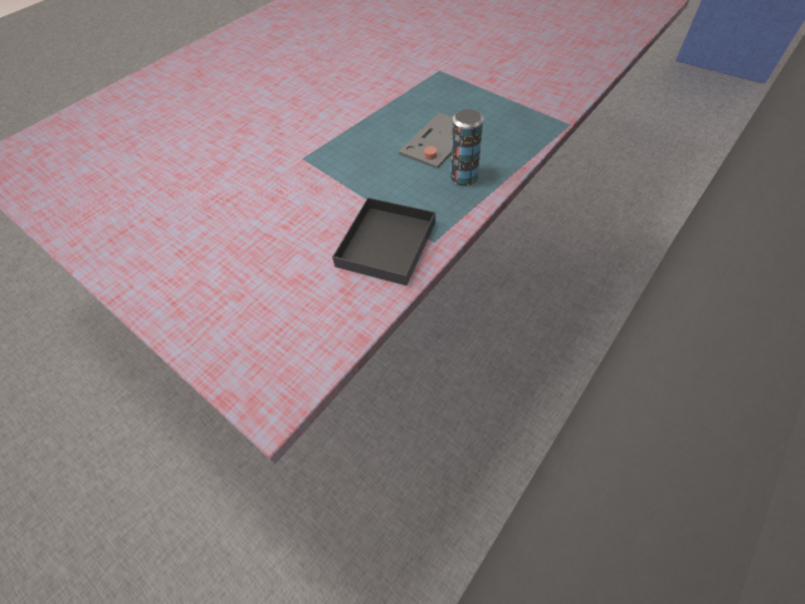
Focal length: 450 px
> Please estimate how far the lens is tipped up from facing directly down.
Approximately 35 deg.
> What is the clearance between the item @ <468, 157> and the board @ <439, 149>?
Approximately 3.4 centimetres.
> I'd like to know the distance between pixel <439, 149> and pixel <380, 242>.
Approximately 27.3 centimetres.
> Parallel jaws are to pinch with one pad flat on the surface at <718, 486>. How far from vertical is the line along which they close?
Approximately 90 deg.
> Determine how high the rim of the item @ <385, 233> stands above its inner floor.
Approximately 2.5 centimetres.
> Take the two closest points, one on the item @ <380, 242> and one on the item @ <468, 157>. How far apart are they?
Approximately 10.5 centimetres.
